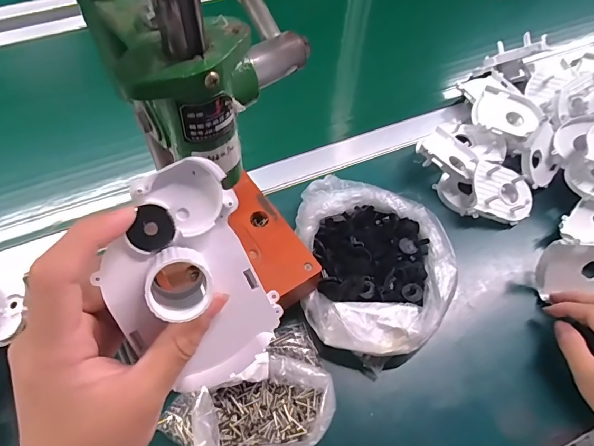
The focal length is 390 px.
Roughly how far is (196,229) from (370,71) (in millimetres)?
1058

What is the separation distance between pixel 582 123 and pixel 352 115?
2.599ft

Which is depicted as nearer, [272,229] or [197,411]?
[197,411]

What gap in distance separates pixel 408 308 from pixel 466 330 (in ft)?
0.240

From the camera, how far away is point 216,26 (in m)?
0.206

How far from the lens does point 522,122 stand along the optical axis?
509mm

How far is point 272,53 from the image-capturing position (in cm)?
25.6

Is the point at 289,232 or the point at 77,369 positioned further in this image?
the point at 289,232

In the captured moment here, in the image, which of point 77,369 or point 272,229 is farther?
point 272,229

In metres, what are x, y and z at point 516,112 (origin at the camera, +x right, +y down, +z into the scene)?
(0.279, -0.141, 0.513)

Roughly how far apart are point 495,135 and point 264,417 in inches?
16.99

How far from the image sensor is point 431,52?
3.116 ft

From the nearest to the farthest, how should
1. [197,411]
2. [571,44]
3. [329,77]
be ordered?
1. [197,411]
2. [571,44]
3. [329,77]

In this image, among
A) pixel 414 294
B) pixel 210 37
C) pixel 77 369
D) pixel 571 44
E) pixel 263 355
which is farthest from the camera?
pixel 571 44

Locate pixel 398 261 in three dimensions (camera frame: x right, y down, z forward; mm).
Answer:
(108, 41, 425)

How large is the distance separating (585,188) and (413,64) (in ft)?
2.205

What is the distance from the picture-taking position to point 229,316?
19.0cm

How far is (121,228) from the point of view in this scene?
0.513 feet

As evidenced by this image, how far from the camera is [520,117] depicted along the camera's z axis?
1.682 ft

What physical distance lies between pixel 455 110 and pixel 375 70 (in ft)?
1.921

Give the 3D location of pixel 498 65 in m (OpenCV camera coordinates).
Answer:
(0.286, -0.224, 0.572)

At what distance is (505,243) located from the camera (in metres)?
0.460

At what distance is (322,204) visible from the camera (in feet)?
1.411
